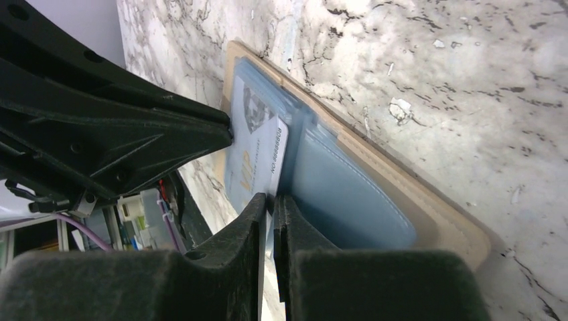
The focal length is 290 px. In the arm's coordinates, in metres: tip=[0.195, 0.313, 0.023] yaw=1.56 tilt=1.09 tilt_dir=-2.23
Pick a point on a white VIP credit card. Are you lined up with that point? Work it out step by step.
White VIP credit card: at (255, 153)
Spot straight below the gripper: (291, 193)
Offset right in the picture ≈ -0.016 m
Offset up in the picture ≈ 0.020 m
Picture right, in the arm's axes = (cos(yaw), sin(yaw)) = (cos(1.56), sin(1.56)) = (0.011, 1.000)
Picture up, in the arm's axes = (-sin(yaw), cos(yaw)) = (-1.000, 0.011)
Move = offset right * picture right + offset up * picture up = -0.016 * (0.011, 1.000) + 0.020 * (-1.000, 0.011) = (-0.020, -0.016) m
Target = tip + move = (0.195, 0.313) + (-0.020, -0.016) = (0.175, 0.297) m
Length of the move = sqrt((-0.020)^2 + (-0.016)^2) = 0.026 m
Lined up (within 0.02 m)? 0.026 >= 0.02, so no
